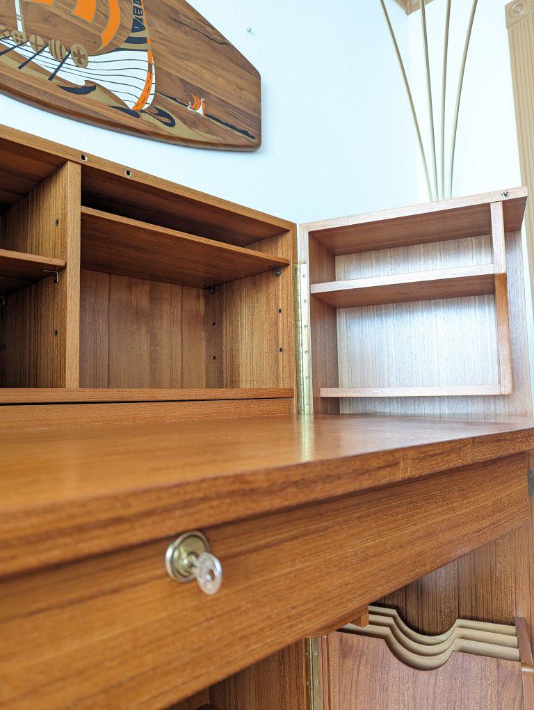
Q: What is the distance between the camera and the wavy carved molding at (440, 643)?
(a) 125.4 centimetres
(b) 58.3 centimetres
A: a
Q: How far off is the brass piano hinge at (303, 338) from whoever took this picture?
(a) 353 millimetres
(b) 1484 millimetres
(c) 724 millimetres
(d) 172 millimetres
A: b
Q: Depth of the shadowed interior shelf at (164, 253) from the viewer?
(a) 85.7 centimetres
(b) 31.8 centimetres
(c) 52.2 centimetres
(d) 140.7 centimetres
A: d
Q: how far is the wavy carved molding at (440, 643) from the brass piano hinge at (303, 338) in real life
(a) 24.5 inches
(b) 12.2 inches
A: a
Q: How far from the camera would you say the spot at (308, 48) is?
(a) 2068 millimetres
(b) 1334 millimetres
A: a
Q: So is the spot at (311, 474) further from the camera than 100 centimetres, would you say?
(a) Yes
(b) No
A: b
